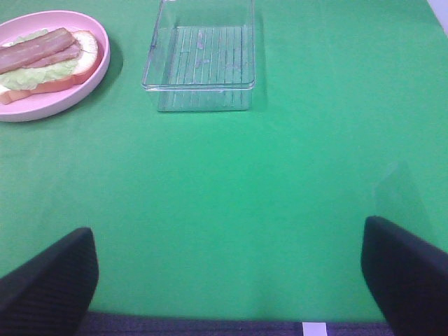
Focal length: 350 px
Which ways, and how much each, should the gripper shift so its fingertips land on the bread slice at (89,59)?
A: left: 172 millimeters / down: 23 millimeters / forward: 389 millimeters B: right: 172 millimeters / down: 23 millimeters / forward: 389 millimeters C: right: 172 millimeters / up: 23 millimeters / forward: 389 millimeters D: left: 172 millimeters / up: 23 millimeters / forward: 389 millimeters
D
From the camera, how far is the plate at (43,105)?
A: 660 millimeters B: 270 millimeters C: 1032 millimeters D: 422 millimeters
D
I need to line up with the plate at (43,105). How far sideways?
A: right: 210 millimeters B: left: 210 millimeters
B
